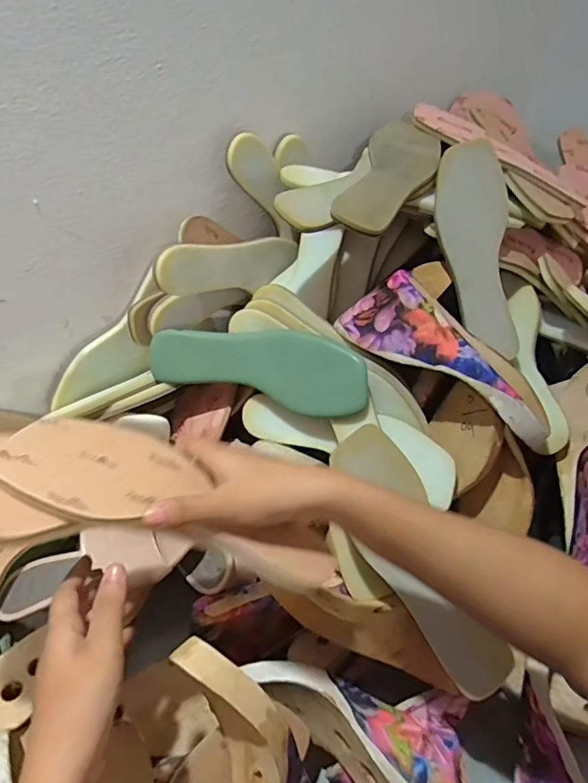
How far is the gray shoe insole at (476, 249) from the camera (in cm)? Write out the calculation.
Opposite edges: (476, 140), (490, 348)
True size ~ 23.1 cm
Apparent size = sqrt((490 - 476)**2 + (348 - 140)**2) = 208 px
Focal length ~ 510 px
Distance from the camera = focal length * true size / apparent size = 510 * 23.1 / 208 = 56.6 cm
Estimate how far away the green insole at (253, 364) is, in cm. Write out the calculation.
Opposite edges: (152, 339), (368, 389)
True size ~ 23.3 cm
Apparent size = sqrt((368 - 152)**2 + (389 - 339)**2) = 222 px
Distance from the camera = focal length * true size / apparent size = 510 * 23.3 / 222 = 53.5 cm
